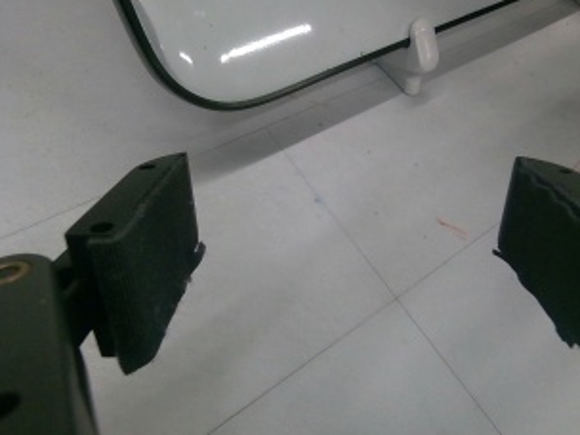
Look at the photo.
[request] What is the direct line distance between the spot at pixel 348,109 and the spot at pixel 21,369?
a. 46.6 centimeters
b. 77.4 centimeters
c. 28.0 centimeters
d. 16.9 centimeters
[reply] d
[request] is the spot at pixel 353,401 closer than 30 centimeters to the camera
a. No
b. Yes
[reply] b
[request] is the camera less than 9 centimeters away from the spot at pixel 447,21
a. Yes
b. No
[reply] b
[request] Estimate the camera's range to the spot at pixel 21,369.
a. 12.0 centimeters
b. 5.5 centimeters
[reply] b
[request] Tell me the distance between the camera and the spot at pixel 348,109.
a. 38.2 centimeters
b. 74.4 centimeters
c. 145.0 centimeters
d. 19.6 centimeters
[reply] d
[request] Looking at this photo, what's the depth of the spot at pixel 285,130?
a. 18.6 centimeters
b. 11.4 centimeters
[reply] a
